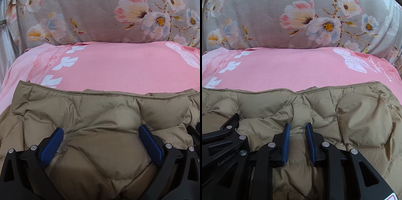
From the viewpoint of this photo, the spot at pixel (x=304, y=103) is 5.2 in away.
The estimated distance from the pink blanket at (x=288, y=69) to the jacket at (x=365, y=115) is 10.2 in.
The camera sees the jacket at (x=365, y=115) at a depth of 3.8 in.
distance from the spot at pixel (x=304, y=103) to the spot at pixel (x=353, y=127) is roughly 2.8 in
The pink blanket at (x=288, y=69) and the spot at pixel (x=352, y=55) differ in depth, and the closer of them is the pink blanket at (x=288, y=69).
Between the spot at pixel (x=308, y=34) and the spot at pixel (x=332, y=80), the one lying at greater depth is the spot at pixel (x=308, y=34).
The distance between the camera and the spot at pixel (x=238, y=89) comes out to 8.8 in.
